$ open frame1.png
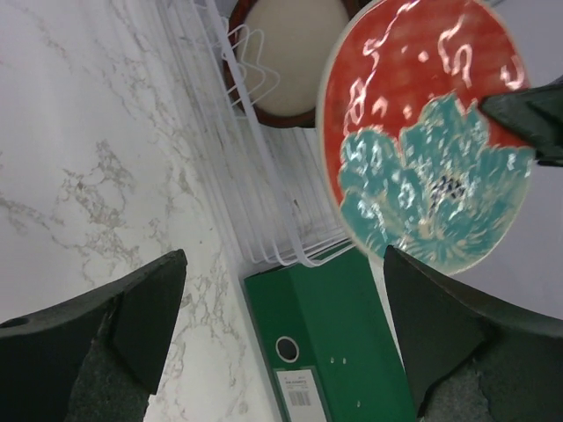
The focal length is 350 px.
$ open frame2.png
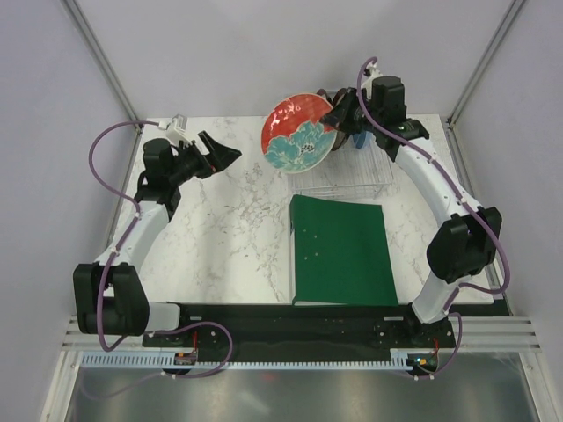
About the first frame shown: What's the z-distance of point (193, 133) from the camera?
Approximately 0.435 m.

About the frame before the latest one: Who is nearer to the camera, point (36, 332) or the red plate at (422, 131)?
Point (36, 332) is in front.

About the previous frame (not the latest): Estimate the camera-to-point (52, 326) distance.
0.069 m or so.

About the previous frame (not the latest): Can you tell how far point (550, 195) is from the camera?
Point (550, 195) sits about 0.708 m away.

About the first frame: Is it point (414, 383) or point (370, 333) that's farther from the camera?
Point (370, 333) is further away.

